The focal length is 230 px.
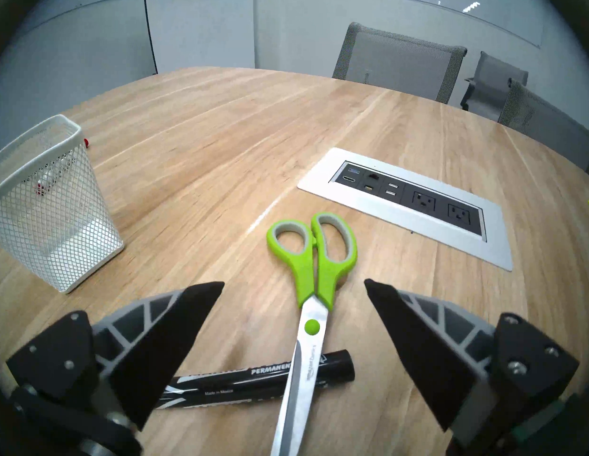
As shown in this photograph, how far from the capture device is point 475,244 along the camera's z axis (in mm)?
218

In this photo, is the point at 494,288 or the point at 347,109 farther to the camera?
the point at 347,109

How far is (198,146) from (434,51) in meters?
0.818

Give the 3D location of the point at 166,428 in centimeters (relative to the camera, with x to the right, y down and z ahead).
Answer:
(-7.3, 11.5, 10.7)

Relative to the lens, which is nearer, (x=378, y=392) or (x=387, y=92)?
(x=378, y=392)

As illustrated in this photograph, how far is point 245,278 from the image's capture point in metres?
0.181

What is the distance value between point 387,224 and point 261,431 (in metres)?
0.203

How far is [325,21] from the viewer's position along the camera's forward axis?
189.1 cm

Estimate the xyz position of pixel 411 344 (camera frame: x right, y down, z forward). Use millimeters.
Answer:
(41, 41, 75)

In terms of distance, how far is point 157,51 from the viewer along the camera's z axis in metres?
1.439

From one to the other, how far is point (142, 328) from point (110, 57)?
2.279 meters

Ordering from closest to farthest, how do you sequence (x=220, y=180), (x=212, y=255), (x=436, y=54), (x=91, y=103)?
(x=212, y=255) → (x=220, y=180) → (x=91, y=103) → (x=436, y=54)

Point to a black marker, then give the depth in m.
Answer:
(256, 382), 0.116 m

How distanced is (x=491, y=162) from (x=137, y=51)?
2.391 m

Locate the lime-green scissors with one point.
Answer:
(316,267)

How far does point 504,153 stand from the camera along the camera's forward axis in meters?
0.397

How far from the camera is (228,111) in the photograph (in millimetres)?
434

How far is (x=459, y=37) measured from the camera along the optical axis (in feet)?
4.745

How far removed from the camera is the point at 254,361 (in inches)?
5.50
